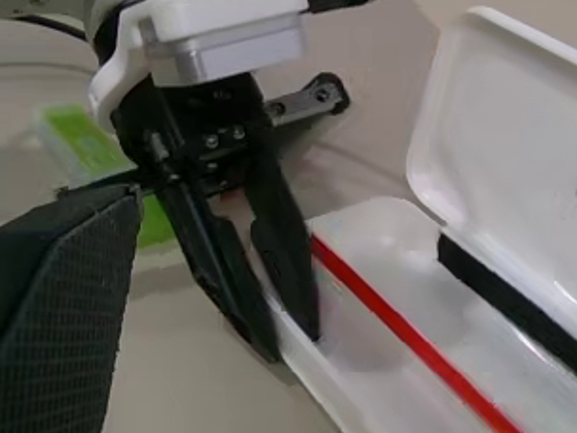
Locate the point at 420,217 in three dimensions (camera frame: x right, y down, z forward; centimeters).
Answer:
(6.4, 0.0, 35.9)

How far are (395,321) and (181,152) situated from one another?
109 millimetres

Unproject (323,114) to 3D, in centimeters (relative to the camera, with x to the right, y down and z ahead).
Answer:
(2.0, -5.7, 41.7)

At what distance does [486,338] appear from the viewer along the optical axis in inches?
11.91

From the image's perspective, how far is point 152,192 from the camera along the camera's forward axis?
29.0 cm

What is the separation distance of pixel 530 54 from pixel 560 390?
12.8cm

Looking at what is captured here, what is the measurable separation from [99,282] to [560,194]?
0.231 metres

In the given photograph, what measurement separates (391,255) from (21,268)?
0.916 ft

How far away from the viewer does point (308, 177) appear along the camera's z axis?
378mm

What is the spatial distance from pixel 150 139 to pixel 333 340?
0.103 metres

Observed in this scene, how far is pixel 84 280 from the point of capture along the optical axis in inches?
3.19

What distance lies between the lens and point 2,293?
68 millimetres

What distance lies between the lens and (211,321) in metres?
0.291

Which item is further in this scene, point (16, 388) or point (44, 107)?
point (44, 107)

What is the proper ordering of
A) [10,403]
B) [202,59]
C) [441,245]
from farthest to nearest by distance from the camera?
[441,245]
[202,59]
[10,403]

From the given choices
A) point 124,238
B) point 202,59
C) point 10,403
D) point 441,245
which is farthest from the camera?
point 441,245

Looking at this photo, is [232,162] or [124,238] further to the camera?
[232,162]

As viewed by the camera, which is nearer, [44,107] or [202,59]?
[202,59]

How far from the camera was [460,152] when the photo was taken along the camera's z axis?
0.321 metres

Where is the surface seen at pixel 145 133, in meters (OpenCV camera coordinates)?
(-0.053, -0.031, 0.281)

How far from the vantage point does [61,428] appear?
7.5 cm

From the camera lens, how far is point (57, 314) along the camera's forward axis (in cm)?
7.4

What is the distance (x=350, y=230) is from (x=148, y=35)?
149 mm
